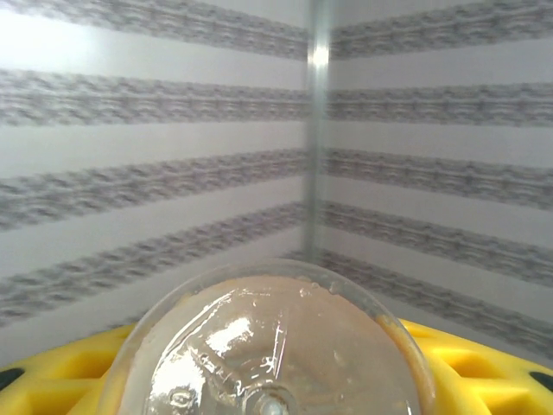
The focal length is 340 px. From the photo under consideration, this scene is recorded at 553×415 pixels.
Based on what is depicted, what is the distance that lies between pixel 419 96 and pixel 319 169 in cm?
28.9

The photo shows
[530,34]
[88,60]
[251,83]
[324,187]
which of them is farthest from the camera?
[324,187]

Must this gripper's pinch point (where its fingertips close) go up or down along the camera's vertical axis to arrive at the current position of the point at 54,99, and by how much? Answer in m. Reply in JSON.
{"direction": "up", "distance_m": 0.185}

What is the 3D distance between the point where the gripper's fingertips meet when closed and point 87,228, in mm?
516

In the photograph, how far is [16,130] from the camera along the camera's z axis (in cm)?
43.6

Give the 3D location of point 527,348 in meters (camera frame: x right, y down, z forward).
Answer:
(0.475, 0.256, 0.622)

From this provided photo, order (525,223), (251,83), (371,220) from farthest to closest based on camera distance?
(371,220)
(251,83)
(525,223)

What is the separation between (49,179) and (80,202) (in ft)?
0.177

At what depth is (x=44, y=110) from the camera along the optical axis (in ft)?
1.487

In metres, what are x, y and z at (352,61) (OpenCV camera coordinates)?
(0.181, -0.327, 0.746)

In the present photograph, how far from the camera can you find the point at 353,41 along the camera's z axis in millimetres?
735

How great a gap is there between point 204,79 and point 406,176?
0.452 metres

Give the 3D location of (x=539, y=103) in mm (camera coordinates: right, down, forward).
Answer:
(432, -172, 539)

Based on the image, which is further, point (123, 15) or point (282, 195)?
point (282, 195)

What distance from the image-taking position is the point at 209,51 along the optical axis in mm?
613

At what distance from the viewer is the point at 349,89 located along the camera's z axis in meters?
0.766

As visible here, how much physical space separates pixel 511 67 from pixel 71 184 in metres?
0.721

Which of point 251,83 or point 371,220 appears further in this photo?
point 371,220

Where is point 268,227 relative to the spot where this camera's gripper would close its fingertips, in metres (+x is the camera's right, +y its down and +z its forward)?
(-0.007, 0.008, 0.726)

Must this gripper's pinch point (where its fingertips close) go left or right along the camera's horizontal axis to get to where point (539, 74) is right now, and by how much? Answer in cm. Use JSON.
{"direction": "right", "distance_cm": 42.5}

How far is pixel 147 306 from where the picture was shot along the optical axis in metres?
0.626

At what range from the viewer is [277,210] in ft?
2.724

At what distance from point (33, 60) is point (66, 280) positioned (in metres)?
0.311

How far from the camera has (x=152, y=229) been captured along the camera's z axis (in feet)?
1.977

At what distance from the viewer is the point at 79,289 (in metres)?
0.532

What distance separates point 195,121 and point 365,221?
450mm

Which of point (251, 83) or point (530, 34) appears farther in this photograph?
point (251, 83)
